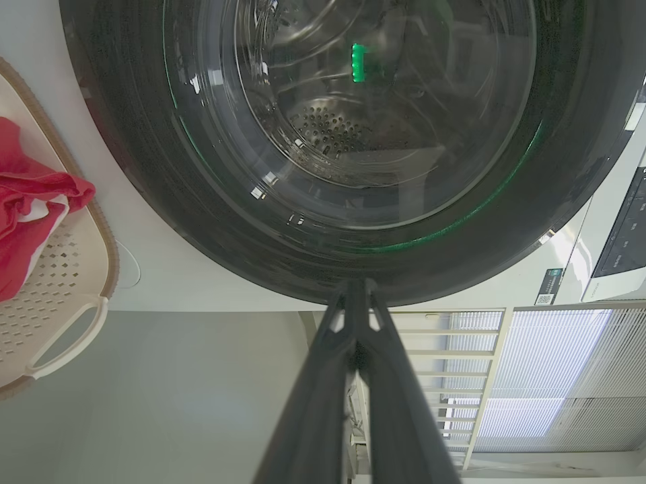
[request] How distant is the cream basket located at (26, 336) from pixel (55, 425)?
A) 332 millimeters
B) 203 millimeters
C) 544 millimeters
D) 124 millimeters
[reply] B)
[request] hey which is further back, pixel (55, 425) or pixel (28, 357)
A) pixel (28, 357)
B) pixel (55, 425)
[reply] B)
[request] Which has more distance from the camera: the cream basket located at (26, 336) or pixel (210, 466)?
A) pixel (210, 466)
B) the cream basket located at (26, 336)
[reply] A)
